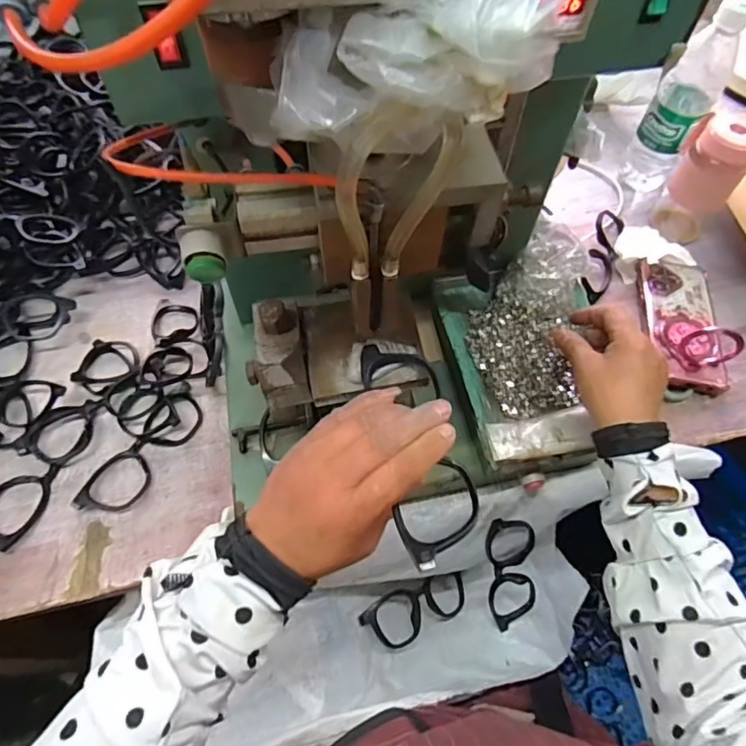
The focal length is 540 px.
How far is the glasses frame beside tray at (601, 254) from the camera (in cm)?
64.0
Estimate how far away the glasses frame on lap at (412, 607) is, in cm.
54.6
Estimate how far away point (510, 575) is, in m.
0.529
